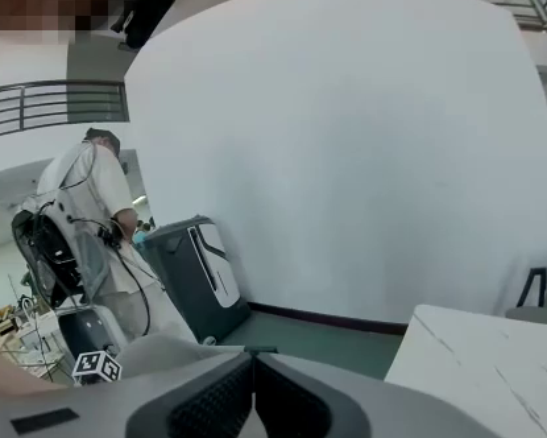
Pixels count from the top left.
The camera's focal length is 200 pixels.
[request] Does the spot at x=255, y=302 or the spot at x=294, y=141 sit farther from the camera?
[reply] the spot at x=255, y=302
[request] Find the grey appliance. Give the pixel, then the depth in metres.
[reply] x=191, y=275, 1.40 m
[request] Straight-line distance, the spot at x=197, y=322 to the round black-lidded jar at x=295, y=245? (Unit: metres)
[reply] not found
